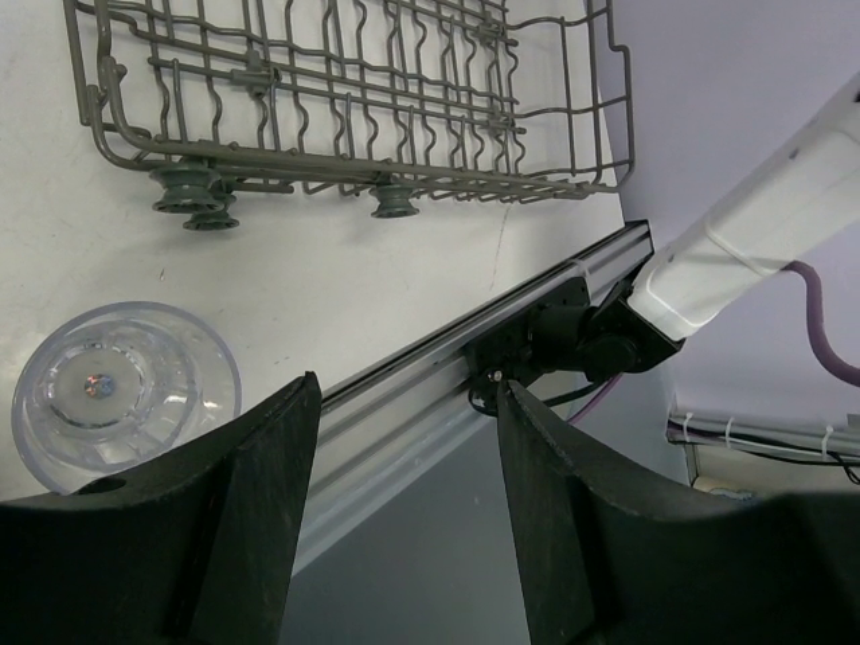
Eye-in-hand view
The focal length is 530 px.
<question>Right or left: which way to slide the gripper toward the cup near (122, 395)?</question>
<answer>left</answer>
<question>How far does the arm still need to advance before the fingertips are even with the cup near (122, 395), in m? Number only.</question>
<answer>0.069</answer>
